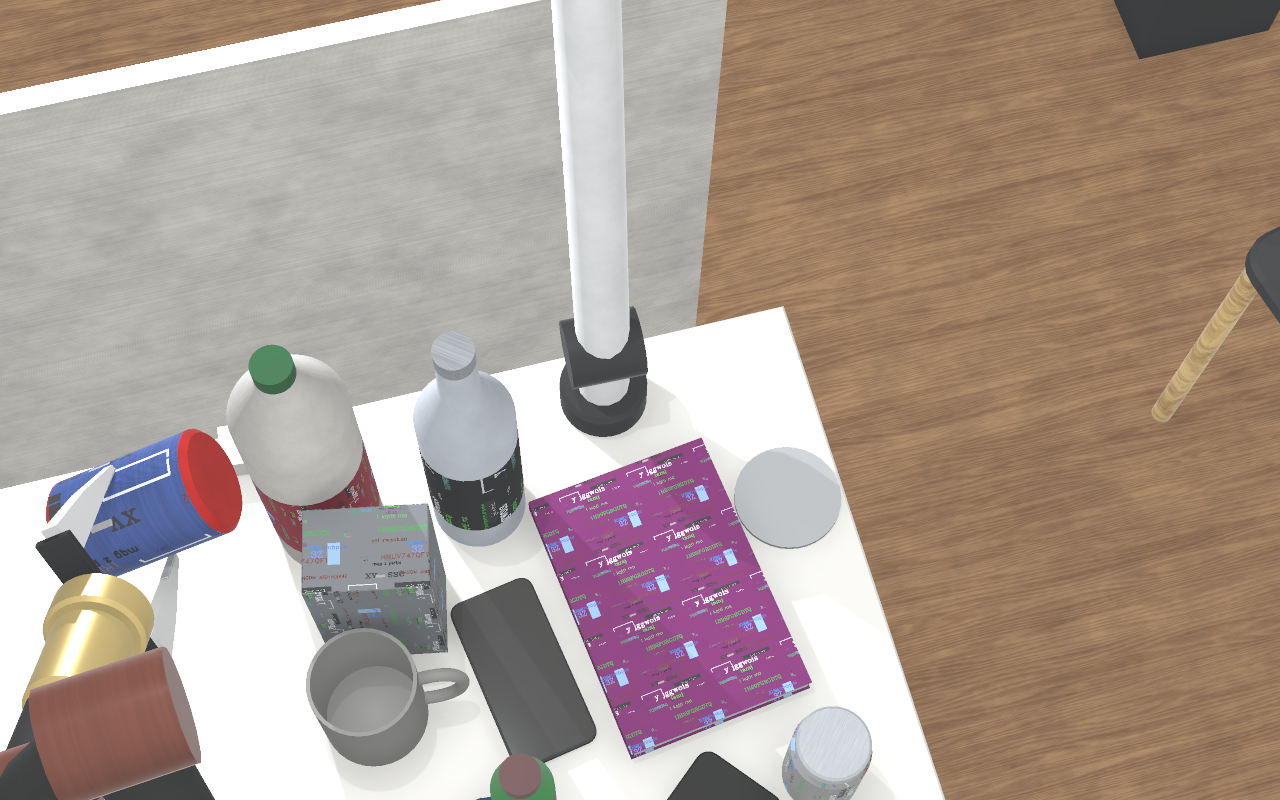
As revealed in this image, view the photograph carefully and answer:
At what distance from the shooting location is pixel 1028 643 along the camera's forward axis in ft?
8.307

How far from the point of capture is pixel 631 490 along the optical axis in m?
1.584

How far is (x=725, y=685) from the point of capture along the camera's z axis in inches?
59.87

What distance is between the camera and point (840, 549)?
158.6 centimetres

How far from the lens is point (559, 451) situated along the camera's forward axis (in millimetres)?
1616

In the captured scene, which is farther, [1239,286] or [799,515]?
[1239,286]

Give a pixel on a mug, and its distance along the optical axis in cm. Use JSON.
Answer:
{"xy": [373, 695], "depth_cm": 152.7}

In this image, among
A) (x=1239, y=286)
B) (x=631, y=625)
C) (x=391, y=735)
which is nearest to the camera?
(x=391, y=735)

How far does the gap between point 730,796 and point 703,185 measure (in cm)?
69.2

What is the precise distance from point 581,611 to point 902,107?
1.508m

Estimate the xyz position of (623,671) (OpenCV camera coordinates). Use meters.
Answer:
(-0.013, 0.215, 1.524)

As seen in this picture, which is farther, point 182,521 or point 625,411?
point 625,411

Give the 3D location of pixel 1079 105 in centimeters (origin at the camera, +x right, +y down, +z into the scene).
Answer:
(65.2, -43.7, 286.2)

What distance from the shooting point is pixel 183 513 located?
1.254 metres

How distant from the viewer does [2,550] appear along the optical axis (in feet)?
5.165

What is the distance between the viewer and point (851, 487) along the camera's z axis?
102.96 inches

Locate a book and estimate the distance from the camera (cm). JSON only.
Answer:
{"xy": [668, 597], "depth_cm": 154.9}

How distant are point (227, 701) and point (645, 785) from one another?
1.107 ft

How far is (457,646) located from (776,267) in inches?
51.36
